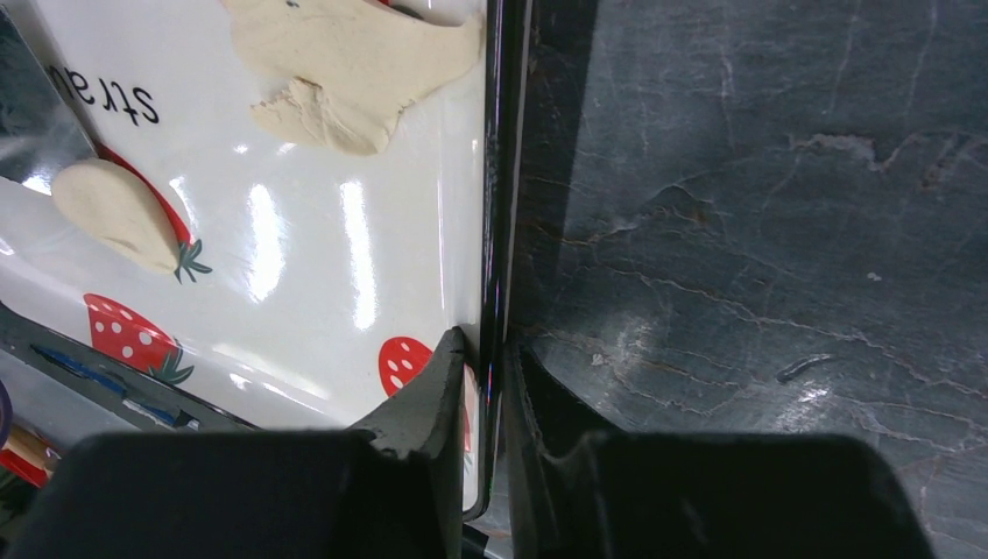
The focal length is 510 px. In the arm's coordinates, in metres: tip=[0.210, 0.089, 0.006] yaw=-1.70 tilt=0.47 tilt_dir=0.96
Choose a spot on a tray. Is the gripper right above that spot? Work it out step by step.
Tray: at (338, 264)
Where the gripper would land: (491, 332)
Offset right in the picture ≈ -0.054 m
Offset up in the picture ≈ 0.010 m
Picture right, in the arm's axes = (cos(yaw), sin(yaw)) = (cos(-1.70), sin(-1.70)) = (-0.129, -0.992)
Picture up, in the arm's axes = (-sin(yaw), cos(yaw)) = (0.992, -0.129)
Move = offset right * picture right + offset up * picture up = -0.054 * (-0.129, -0.992) + 0.010 * (0.992, -0.129) = (0.017, 0.052) m
Goal = tip + move = (0.210, 0.089) + (0.017, 0.052) = (0.227, 0.141) m
Length of the move = sqrt(0.017^2 + 0.052^2) = 0.055 m
Lined up (within 0.02 m)? 0.055 >= 0.02, so no
